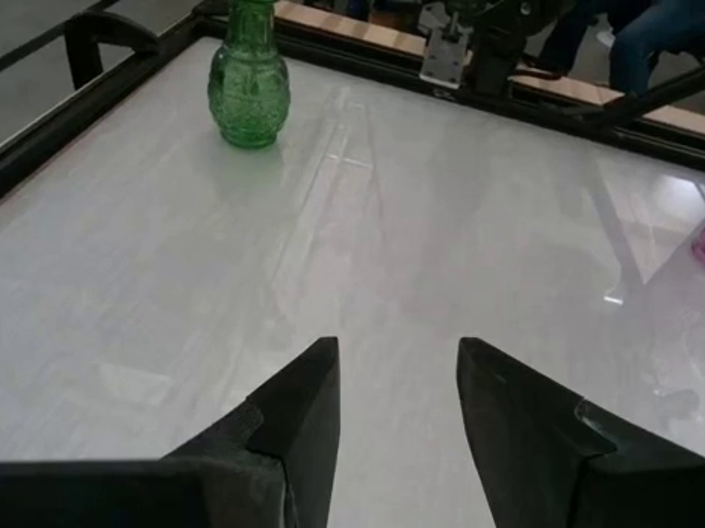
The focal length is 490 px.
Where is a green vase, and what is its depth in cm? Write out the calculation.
Position in the image: (250, 74)
Opposite edges: (211, 74), (286, 74)
Size in the image = 286 - 211 = 75 px
Physical size ~ 6.5 cm
Depth = focal length * physical size / size in the image = 490 * 6.5 / 75 = 42.5 cm
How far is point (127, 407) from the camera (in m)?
0.278
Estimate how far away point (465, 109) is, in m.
0.599
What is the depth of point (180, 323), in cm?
32.3
